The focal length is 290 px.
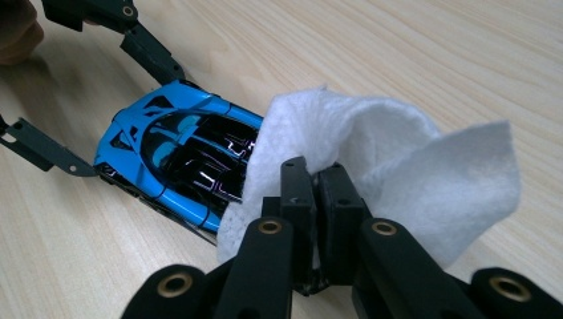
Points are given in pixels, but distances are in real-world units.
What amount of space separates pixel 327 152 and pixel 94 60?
206mm

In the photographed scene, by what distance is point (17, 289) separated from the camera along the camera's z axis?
0.135 meters

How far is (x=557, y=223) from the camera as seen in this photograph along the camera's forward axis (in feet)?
0.439

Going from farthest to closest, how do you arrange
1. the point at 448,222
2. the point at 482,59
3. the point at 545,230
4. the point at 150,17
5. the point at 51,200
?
the point at 150,17
the point at 482,59
the point at 51,200
the point at 545,230
the point at 448,222

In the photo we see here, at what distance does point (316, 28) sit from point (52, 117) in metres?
0.190

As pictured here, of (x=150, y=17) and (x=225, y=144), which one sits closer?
(x=225, y=144)

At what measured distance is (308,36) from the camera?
0.209 metres

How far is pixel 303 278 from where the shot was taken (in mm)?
75

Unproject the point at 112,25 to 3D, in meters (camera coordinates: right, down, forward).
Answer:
(-0.092, -0.073, 0.157)

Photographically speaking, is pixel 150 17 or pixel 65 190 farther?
pixel 150 17

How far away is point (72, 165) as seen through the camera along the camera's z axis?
13.7cm

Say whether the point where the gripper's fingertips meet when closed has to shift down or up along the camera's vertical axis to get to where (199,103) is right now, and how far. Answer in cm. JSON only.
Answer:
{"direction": "up", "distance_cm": 3.6}

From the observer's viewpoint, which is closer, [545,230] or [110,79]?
[545,230]

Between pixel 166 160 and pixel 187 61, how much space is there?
0.097 meters

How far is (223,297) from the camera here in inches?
1.93

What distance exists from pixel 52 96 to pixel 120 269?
13.8 centimetres

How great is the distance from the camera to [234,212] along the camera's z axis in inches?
4.21

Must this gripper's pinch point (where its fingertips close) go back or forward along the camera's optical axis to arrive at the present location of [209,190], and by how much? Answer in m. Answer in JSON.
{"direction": "forward", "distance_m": 0.018}

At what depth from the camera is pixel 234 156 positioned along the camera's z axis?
137 millimetres

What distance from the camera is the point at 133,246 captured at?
0.465 feet

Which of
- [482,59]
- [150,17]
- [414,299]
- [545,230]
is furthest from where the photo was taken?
[150,17]

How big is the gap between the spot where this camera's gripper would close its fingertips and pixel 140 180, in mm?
77

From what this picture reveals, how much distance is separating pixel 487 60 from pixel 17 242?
29.2cm

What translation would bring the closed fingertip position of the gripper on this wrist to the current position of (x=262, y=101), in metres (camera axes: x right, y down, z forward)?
(-0.021, -0.043, 0.069)

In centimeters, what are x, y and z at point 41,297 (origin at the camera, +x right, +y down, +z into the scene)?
(-11.1, 6.4, 13.3)

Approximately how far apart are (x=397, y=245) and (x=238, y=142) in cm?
9.4

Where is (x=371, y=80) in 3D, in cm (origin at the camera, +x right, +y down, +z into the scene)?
(5.8, -5.0, 18.4)
